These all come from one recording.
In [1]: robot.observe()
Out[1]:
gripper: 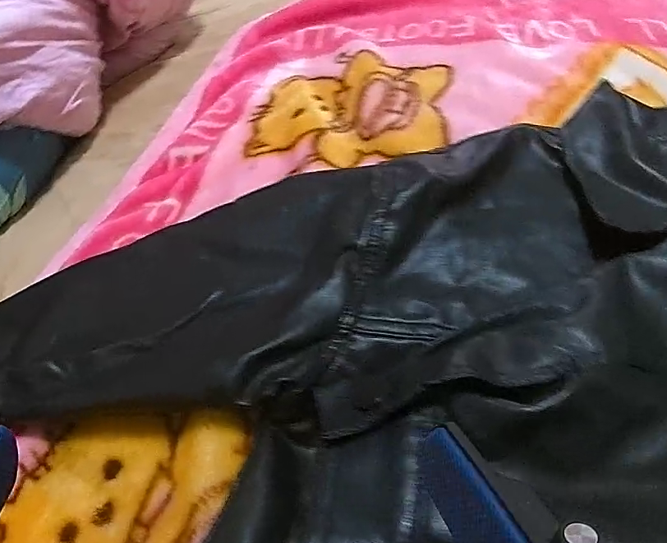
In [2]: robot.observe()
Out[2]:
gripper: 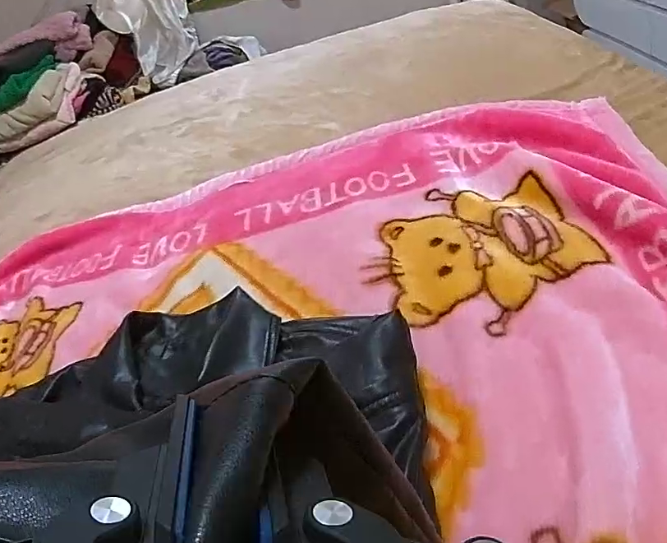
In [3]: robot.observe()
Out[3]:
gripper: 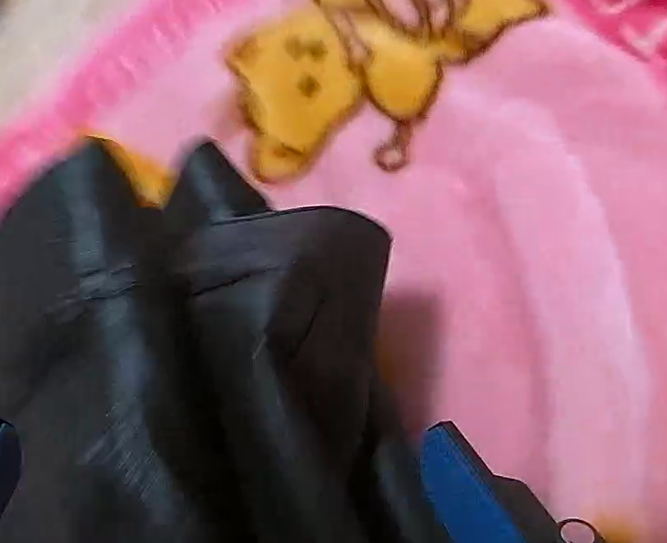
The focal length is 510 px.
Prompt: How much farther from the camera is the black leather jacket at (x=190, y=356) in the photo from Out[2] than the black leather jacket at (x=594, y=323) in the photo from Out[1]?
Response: 9.4in

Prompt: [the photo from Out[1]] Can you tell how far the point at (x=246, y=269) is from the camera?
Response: 11.7in

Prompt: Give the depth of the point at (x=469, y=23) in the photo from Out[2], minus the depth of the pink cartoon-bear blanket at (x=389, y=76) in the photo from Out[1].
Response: 29.5in

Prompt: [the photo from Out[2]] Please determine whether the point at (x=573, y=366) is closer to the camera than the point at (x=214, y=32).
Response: yes

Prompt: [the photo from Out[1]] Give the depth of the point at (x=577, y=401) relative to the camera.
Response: 6.9in

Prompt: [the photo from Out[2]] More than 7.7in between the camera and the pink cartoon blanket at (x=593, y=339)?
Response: yes

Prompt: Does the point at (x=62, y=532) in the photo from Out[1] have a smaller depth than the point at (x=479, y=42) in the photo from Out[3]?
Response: yes

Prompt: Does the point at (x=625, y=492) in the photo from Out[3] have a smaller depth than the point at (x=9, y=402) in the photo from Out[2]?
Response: yes

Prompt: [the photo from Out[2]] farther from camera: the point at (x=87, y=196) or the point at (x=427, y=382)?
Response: the point at (x=87, y=196)

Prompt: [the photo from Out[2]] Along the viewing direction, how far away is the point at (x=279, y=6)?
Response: 99.8in

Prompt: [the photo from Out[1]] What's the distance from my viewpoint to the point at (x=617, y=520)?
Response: 5.8in

